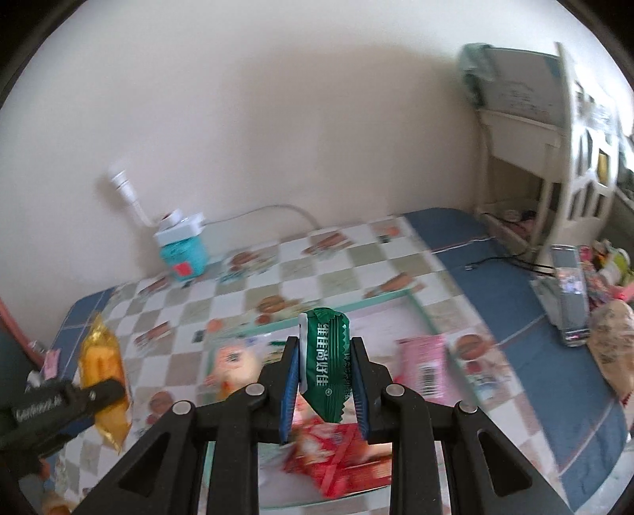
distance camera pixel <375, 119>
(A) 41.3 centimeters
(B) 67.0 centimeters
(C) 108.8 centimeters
A
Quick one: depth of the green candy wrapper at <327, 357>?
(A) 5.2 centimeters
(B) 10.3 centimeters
B
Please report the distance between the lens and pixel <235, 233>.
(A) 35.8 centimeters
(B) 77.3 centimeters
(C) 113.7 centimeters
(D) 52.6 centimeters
D
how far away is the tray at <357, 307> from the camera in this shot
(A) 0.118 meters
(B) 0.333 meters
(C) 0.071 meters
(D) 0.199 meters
B
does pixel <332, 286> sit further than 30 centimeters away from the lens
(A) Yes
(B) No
A
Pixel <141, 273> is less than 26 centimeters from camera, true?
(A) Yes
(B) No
B
